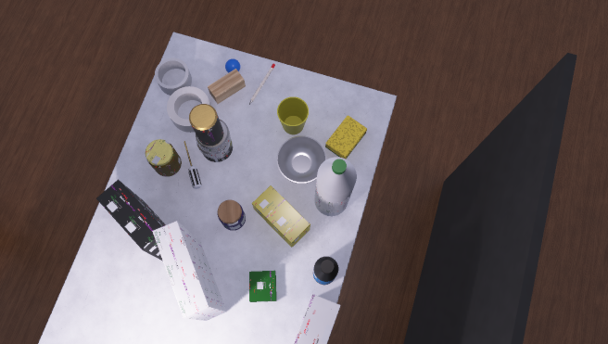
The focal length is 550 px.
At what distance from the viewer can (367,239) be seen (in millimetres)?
2047

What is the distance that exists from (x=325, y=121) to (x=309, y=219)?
27.8cm

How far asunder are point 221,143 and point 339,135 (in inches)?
12.45

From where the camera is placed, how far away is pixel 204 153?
4.644 ft

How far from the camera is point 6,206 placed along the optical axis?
6.791 feet

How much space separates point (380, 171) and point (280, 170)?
2.569 ft

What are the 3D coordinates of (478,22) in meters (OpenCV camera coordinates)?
(0.732, -0.625, 2.304)

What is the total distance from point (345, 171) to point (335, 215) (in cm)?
29.2

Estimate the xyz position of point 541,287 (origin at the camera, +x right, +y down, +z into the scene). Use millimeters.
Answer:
(857, 417, 2004)

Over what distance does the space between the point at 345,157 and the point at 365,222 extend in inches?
26.23

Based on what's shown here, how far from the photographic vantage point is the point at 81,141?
2.144 metres

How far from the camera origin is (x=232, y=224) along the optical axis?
53.19 inches

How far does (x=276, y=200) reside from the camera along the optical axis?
1372 mm

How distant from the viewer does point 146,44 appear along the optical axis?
7.431 feet

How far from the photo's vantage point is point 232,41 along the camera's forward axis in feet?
7.452

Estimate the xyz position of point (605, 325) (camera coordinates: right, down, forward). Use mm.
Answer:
(1065, 543, 1969)

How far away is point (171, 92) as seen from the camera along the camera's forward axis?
150.4 cm

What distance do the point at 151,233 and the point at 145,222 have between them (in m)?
0.028
